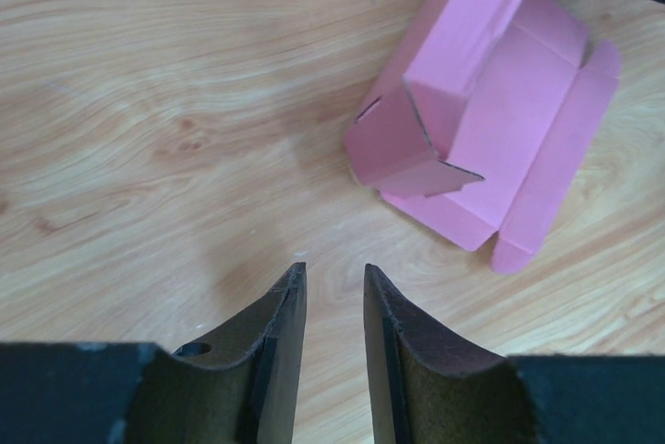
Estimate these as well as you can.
1. Along the gripper's forward direction, how far do the fingertips have left to the paper box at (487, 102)?
approximately 12.1 centimeters
2. The paper box sideways from the fingers: how far?
right: 8.8 centimeters
